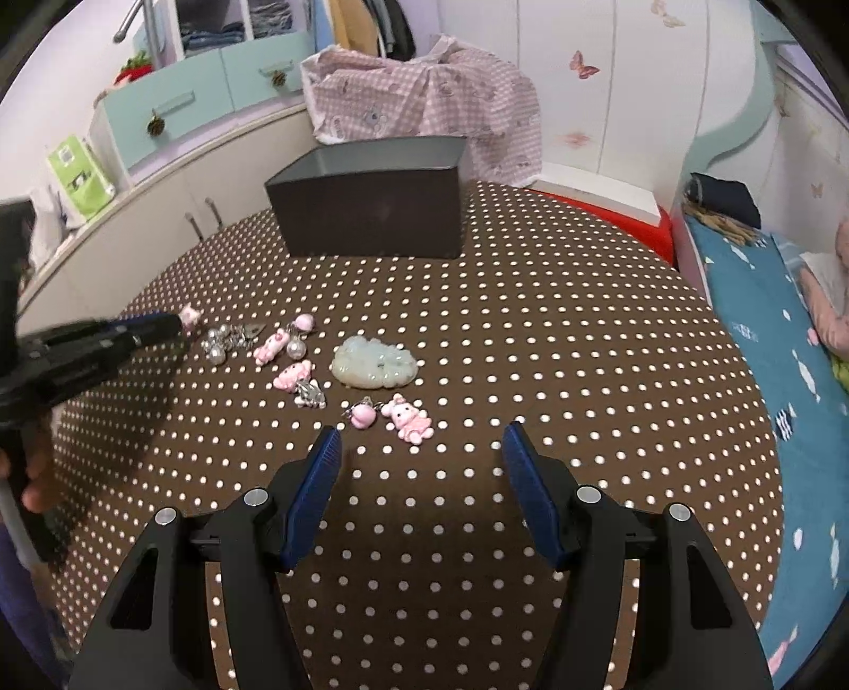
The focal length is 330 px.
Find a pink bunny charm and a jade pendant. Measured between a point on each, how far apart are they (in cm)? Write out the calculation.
Pink bunny charm: at (408, 417), depth ≈ 14.5 cm
Jade pendant: at (374, 362), depth ≈ 16.2 cm
Difference across the image ≈ 3.0 cm
Depth difference = 16.2 - 14.5 = 1.7 cm
Total distance = √(difference across the image² + depth difference²) = √(3.0² + 1.7²) = 3.4 cm
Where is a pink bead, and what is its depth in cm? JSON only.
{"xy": [362, 414], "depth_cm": 14.5}
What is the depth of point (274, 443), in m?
0.145
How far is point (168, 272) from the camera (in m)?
0.278
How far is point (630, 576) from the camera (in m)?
0.089
